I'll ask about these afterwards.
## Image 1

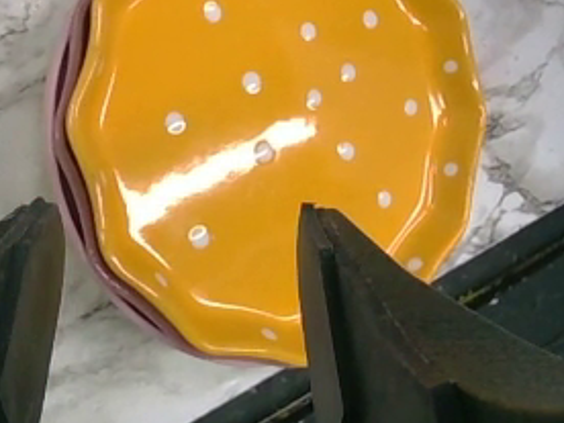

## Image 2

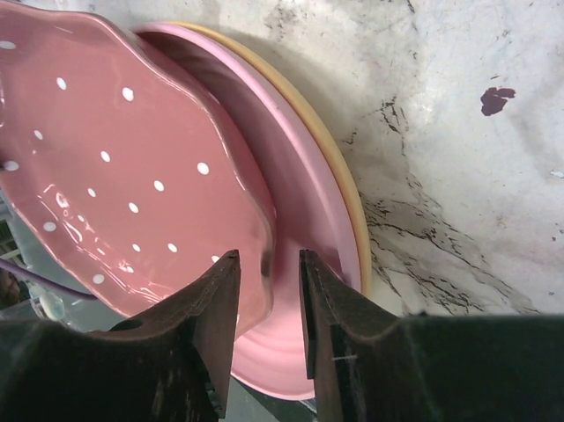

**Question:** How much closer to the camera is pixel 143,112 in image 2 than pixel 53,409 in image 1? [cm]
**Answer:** 19.0 cm

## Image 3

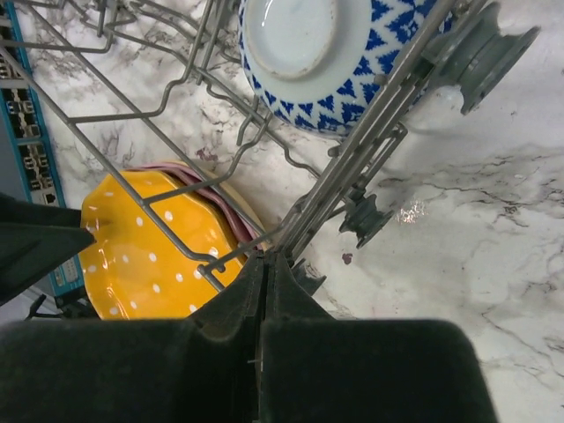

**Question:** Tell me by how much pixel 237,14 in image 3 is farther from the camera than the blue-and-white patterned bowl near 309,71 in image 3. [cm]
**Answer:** about 8.4 cm

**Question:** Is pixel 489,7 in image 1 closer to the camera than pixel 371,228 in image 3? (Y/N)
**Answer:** N

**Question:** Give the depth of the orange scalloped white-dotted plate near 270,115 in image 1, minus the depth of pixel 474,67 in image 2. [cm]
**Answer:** 22.7 cm

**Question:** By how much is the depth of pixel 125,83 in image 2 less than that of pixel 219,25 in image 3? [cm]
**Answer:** 10.0 cm

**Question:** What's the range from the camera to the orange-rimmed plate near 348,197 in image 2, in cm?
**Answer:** about 11.9 cm

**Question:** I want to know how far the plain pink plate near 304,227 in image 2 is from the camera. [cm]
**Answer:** about 15.5 cm

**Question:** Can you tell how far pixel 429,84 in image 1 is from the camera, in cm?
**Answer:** about 37.7 cm

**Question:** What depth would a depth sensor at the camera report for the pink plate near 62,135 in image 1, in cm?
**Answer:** about 28.0 cm

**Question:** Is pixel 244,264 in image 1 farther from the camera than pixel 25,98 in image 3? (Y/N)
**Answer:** N

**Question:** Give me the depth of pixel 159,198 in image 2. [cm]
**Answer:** about 17.9 cm

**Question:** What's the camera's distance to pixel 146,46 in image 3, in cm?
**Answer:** about 29.8 cm

